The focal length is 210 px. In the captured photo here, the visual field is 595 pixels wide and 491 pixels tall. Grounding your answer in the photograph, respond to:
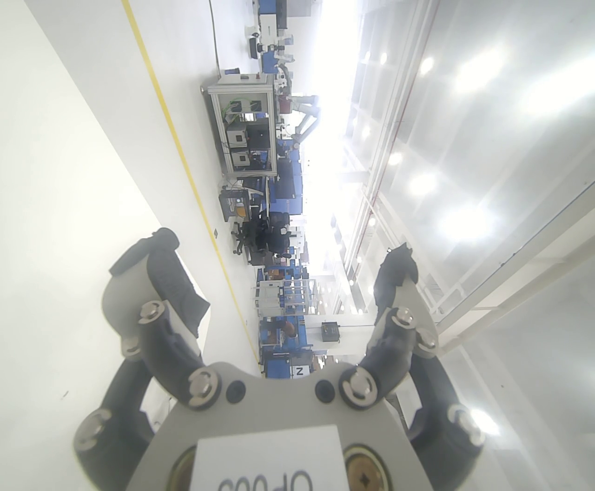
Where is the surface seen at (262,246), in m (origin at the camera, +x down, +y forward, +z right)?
(0.053, 4.112, -0.474)

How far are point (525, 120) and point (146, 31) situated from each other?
4257mm

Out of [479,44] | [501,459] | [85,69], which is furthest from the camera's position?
[501,459]

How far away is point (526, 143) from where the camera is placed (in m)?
2.67

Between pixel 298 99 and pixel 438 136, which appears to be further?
pixel 438 136

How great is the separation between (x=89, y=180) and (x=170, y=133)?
1.88m

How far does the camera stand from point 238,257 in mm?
4131

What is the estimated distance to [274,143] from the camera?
3.19 meters

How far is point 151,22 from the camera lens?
1.65m

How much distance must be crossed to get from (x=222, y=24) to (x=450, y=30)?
3674mm

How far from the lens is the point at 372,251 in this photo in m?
6.31

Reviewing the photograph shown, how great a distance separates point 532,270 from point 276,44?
555.5 cm

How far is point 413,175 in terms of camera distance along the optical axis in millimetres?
4524

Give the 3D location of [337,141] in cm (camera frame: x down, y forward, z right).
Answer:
(-278.2, 562.8, 138.8)

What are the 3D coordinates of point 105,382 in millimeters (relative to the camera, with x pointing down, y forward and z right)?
(258, 386, -336)

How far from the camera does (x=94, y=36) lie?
45.15 inches

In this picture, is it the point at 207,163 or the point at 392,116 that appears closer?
the point at 207,163

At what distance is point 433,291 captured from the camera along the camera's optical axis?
4764 millimetres

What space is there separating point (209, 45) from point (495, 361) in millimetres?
6880

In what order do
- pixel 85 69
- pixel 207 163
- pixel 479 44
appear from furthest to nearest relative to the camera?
pixel 479 44
pixel 207 163
pixel 85 69

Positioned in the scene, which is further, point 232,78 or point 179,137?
point 232,78

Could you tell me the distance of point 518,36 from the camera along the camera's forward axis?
8.501 ft

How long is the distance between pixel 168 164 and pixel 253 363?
478.5 centimetres
